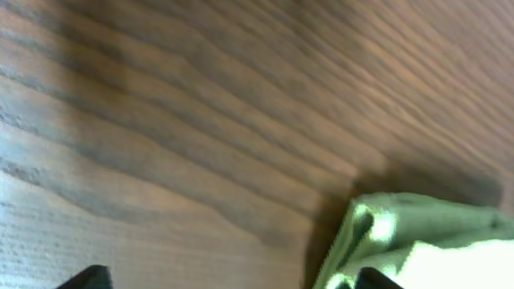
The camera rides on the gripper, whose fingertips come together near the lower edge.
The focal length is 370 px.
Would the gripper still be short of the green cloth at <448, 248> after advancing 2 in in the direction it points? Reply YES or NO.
YES
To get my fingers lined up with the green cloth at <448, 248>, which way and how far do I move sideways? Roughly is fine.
right by 4 in
